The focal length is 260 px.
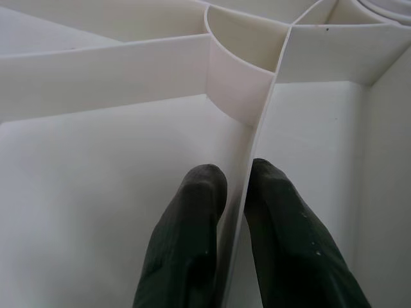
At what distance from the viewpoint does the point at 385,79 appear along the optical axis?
134mm

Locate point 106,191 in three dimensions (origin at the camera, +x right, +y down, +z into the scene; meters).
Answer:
(-0.045, 0.017, 0.113)

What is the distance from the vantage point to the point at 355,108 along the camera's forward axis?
0.137 m

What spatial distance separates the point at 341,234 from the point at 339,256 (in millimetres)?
50

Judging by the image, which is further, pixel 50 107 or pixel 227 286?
pixel 50 107

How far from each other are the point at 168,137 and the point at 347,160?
87 millimetres

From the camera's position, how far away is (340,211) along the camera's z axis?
0.109 metres

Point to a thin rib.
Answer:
(253, 146)

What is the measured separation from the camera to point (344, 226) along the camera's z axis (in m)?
0.106

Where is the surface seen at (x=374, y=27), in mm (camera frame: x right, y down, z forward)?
(74, -57, 115)

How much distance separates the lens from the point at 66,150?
126 mm

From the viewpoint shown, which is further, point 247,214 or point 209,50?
point 209,50

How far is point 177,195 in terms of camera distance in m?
0.072

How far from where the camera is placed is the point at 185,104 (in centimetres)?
13.9

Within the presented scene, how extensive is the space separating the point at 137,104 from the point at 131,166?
36 mm

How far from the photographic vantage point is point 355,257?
99 millimetres

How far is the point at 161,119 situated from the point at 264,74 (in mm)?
56
